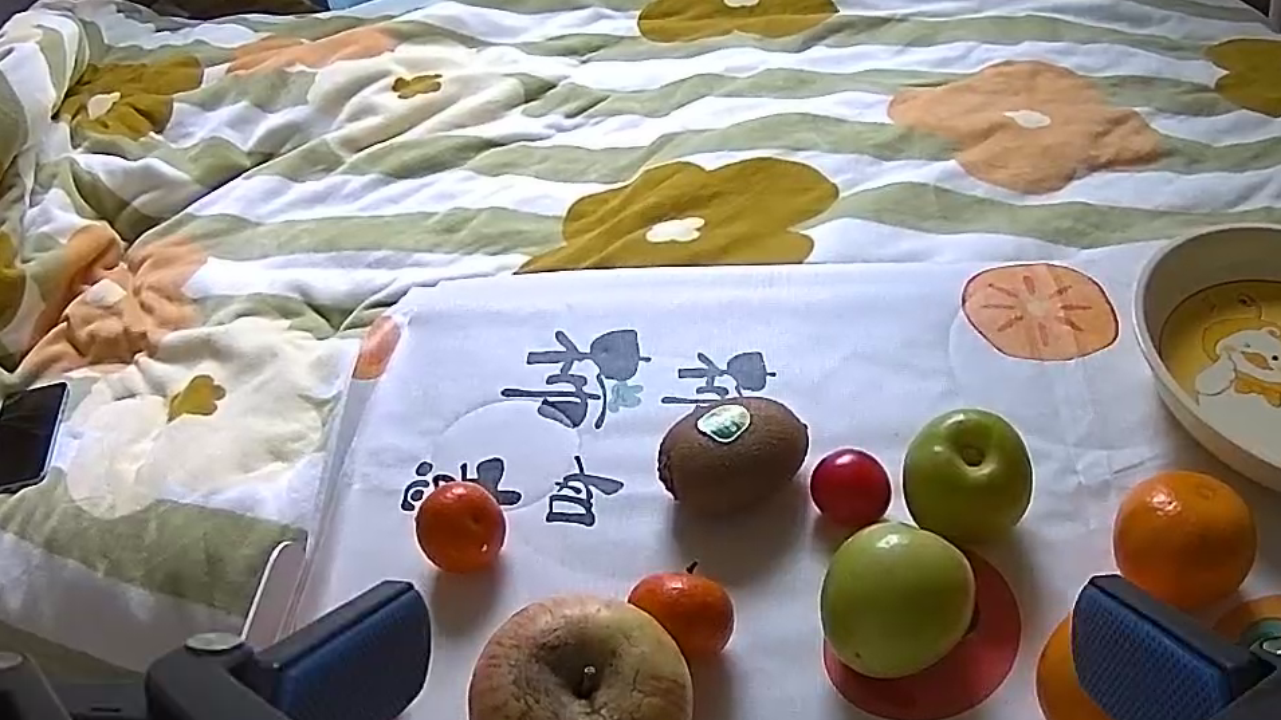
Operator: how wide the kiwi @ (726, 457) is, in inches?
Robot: 2.3 in
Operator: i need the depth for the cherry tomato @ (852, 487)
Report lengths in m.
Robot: 0.393 m
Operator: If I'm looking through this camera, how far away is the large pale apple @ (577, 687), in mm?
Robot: 293 mm
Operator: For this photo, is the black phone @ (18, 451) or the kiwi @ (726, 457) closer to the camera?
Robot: The kiwi
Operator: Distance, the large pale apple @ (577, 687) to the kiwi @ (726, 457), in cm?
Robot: 12.5 cm
